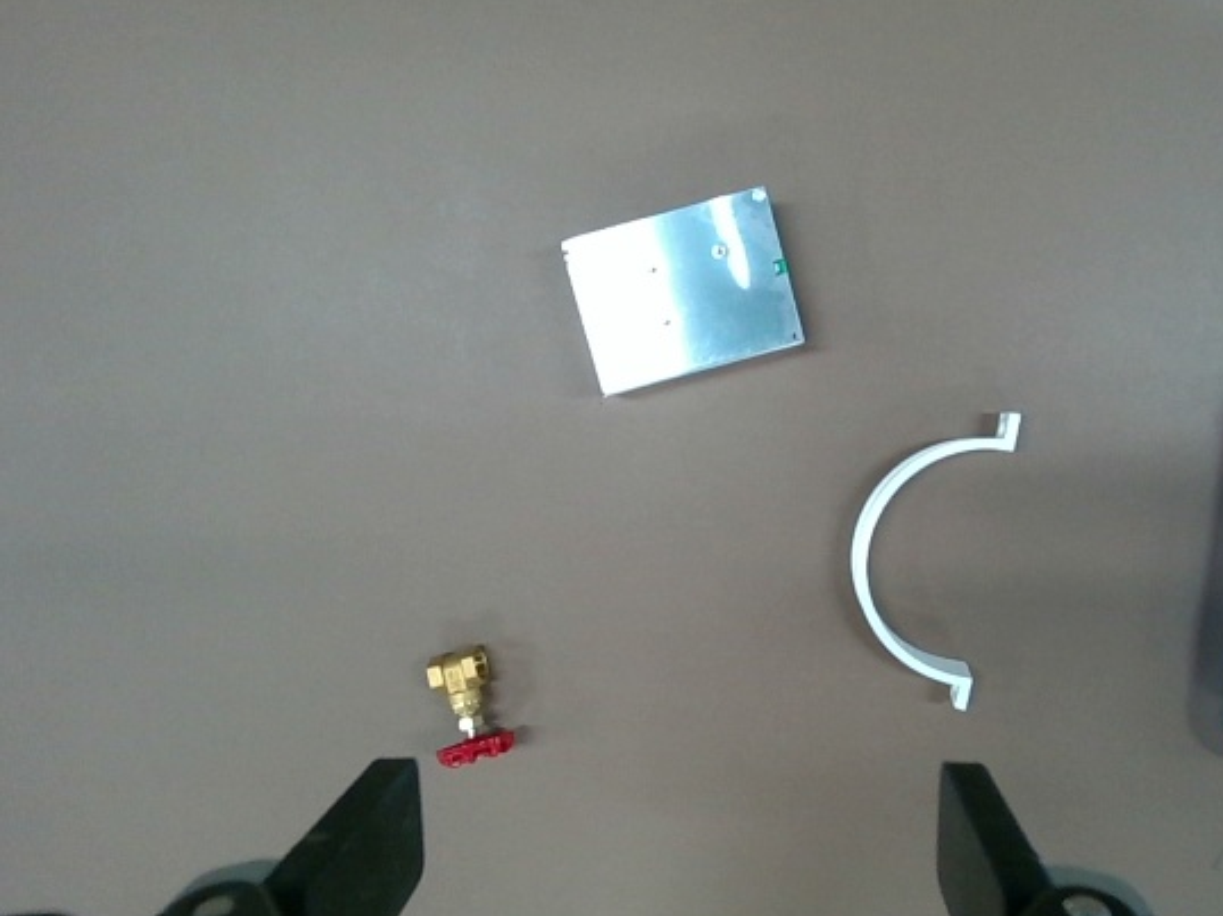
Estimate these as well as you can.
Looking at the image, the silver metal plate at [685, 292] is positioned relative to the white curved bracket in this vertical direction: up.
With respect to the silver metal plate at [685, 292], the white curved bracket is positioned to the right in the frame.
